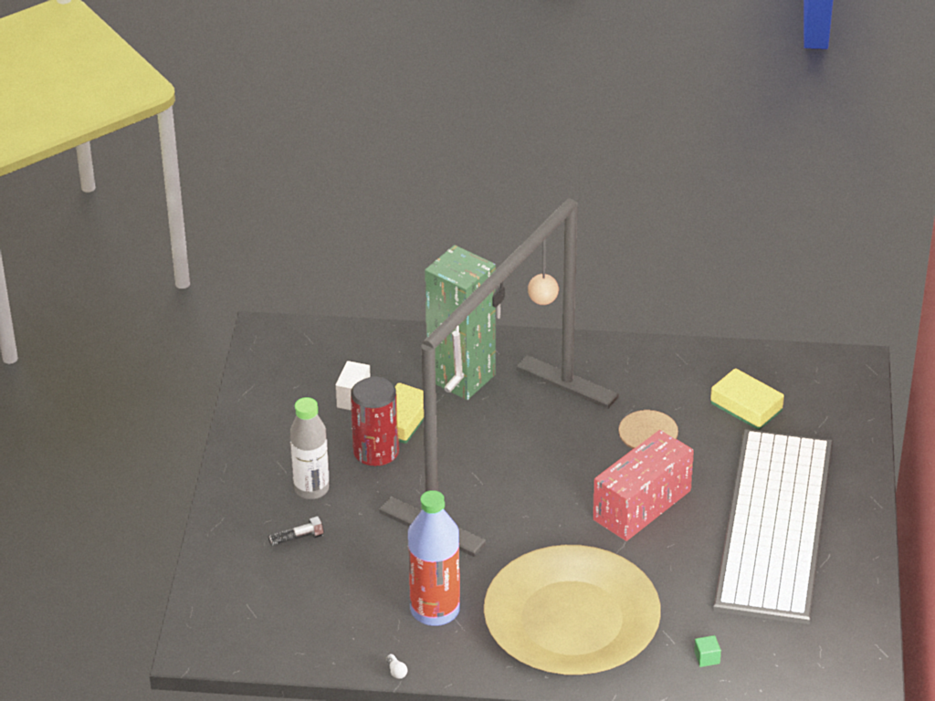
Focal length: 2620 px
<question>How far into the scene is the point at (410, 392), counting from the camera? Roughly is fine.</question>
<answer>3.8 meters</answer>
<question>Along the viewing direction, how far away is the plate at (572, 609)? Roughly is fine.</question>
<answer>3.6 meters</answer>
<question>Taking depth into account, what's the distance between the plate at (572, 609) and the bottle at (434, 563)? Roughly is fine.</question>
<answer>0.2 meters</answer>
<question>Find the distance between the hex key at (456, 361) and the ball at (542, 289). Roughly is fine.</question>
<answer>0.2 meters</answer>
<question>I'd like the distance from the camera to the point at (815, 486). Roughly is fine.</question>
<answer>3.7 meters</answer>
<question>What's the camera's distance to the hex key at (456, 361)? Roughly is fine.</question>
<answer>3.5 meters</answer>
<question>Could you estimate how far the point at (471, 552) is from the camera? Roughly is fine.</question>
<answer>3.6 meters</answer>
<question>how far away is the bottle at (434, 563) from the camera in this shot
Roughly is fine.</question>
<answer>3.5 meters</answer>
